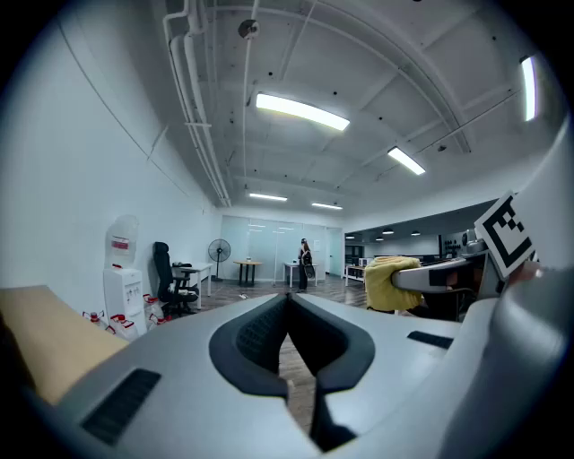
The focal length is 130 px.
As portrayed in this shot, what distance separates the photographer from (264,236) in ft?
13.969

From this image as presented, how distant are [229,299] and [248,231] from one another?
218.2cm

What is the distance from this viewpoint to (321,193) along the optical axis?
4.626m

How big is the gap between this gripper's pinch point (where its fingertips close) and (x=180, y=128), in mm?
2820

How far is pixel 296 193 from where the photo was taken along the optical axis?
4664 mm

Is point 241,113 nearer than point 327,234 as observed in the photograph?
Yes

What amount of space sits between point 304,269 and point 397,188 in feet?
13.355

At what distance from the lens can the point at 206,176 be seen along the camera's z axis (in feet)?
9.712

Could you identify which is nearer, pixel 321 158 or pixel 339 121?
pixel 339 121

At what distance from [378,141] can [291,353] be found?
4.152 m

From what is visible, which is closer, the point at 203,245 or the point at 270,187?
the point at 203,245

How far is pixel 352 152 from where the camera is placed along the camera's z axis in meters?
2.905

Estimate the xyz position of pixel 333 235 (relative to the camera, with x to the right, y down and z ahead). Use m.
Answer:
(1.759, 0.298, 5.071)

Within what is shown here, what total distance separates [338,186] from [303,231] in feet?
6.452

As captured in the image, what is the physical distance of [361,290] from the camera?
10.614 feet

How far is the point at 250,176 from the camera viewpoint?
12.661ft

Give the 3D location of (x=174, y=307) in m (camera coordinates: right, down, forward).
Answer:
(-1.656, 1.167, 1.472)

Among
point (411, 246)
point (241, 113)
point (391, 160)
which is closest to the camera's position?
point (241, 113)

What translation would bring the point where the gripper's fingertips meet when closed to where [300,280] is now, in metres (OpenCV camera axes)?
(0.343, 1.335, 3.316)

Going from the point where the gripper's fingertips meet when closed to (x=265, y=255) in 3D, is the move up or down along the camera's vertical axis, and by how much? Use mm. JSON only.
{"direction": "down", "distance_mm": 808}

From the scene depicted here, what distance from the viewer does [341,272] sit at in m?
4.779

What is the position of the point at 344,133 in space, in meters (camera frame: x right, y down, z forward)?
(1.210, -2.004, 2.403)

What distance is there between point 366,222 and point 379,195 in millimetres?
1119

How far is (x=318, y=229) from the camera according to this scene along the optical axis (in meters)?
4.817

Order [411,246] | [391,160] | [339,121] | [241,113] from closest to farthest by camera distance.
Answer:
[339,121] → [241,113] → [391,160] → [411,246]

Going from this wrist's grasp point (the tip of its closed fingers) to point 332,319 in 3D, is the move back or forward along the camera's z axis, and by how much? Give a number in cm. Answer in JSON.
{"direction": "back", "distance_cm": 4.1}

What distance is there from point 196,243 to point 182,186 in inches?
55.88
